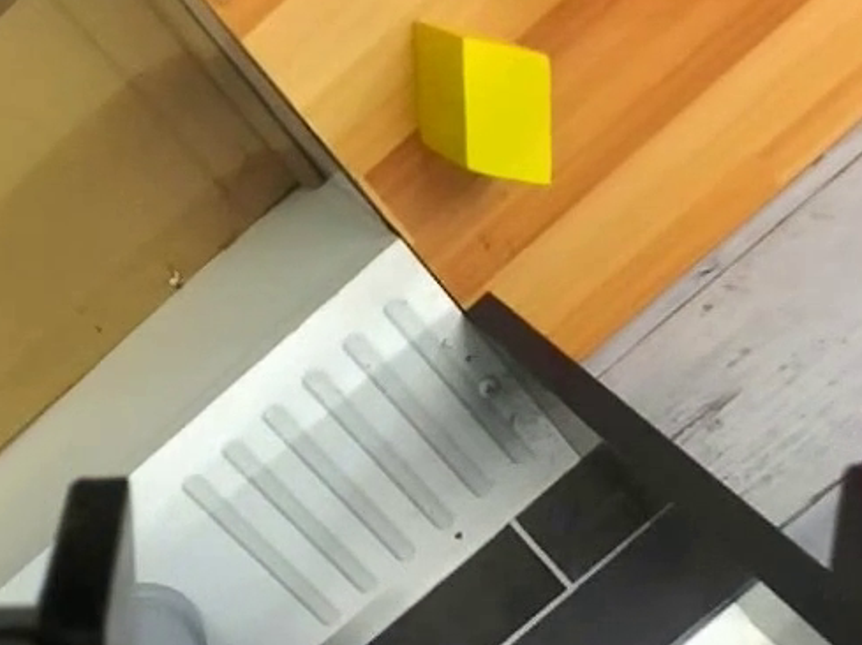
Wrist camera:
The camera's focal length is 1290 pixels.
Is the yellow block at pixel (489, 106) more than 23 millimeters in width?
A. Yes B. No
A

